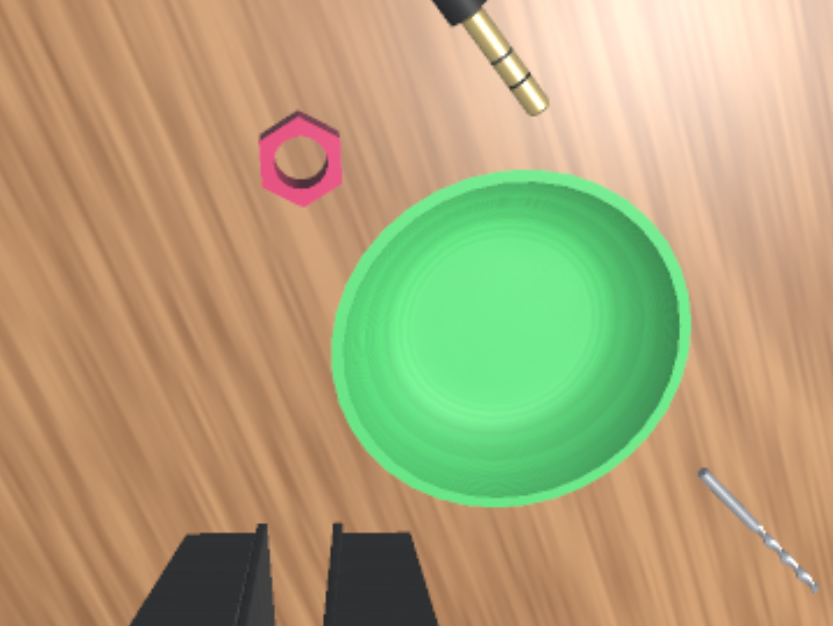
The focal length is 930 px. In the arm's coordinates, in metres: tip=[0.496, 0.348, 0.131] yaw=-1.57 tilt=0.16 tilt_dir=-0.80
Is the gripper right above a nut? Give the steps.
Nut: at (289, 185)
Spot straight below the gripper: (296, 200)
Gap right in the picture: about -0.002 m
Gap up in the picture: about 0.004 m
Picture right, in the arm's axes = (cos(yaw), sin(yaw)) = (cos(-1.57), sin(-1.57)) = (0.001, -1.000)
Picture up, in the arm's axes = (-sin(yaw), cos(yaw)) = (1.000, 0.001)
Move = gap right * picture right + gap up * picture up = -0.002 * (0.001, -1.000) + 0.004 * (1.000, 0.001) = (0.004, 0.002) m
Target = tip + move = (0.496, 0.348) + (0.004, 0.002) = (0.500, 0.350) m
Distance to move = sqrt(0.004^2 + 0.002^2) = 0.004 m
Lined up (within 0.02 m)? 0.004 < 0.02, so yes
